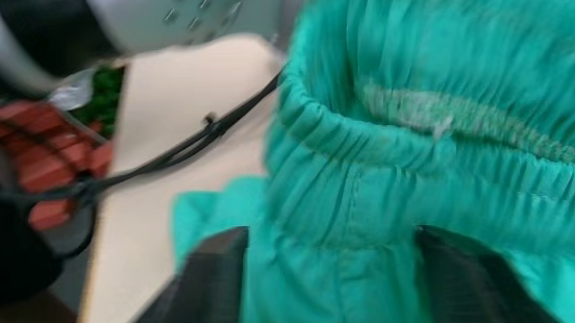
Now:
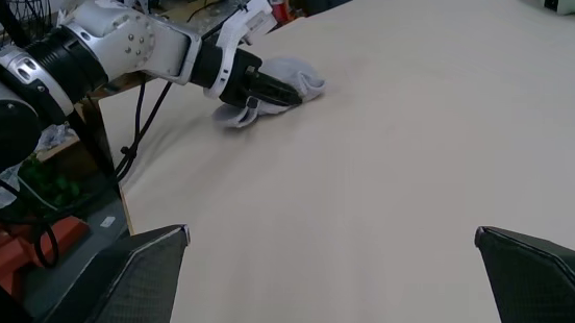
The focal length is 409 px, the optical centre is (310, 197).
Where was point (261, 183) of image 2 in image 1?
hidden
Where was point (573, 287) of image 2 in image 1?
on the gripper
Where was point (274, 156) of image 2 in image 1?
hidden
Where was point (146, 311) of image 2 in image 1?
on the gripper
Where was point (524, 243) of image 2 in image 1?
on the gripper
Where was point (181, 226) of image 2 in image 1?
on the gripper
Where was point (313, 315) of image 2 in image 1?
out of view
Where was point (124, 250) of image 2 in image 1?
on the gripper
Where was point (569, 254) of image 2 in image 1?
on the gripper
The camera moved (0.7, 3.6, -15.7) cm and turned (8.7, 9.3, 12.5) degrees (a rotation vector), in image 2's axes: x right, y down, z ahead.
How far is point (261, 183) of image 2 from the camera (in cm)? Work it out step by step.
In image 1: hidden, so can't triangulate
Estimated depth ≈ 40.7 cm
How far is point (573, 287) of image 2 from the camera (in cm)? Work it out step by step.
In image 1: it moves with the camera, so can't triangulate
Estimated depth ≈ 6.7 cm
